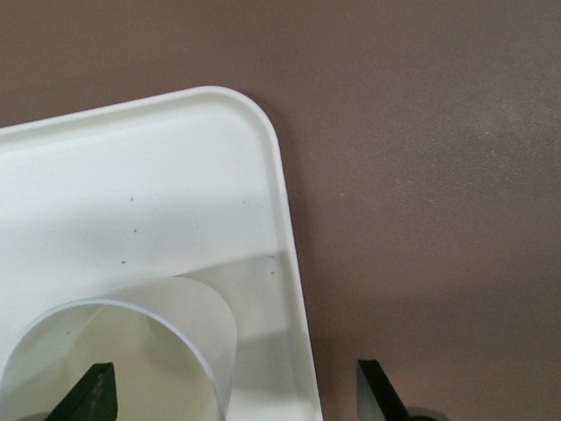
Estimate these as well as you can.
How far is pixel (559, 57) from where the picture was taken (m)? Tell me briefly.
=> Looking through the camera, pixel (559, 57) is about 0.193 metres away.
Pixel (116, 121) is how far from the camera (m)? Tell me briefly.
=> Pixel (116, 121) has a depth from the camera of 0.204 metres.
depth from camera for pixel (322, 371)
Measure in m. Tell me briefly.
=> The depth of pixel (322, 371) is 0.206 metres.
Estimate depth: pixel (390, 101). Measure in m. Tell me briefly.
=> Pixel (390, 101) appears at a camera distance of 0.198 metres.
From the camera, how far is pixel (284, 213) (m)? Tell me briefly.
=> Seen from the camera, pixel (284, 213) lies at a depth of 0.194 metres.
